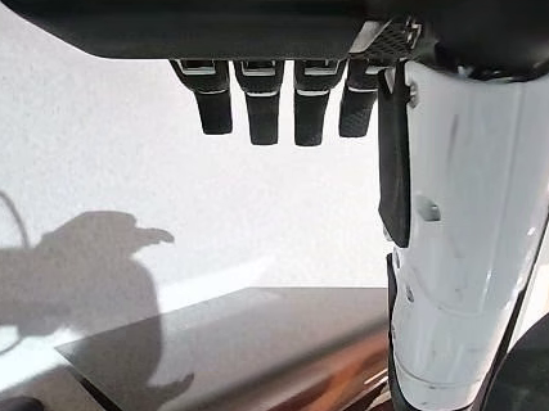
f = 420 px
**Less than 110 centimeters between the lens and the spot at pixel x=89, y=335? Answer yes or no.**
Yes.

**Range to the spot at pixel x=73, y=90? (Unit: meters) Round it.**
About 0.56 meters.

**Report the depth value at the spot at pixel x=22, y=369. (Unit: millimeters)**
About 458 millimeters.

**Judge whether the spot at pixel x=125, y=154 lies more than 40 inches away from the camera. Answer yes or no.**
No.

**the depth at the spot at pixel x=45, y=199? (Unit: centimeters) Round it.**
About 51 centimeters.

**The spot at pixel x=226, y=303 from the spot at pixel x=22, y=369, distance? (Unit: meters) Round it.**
About 0.24 meters.

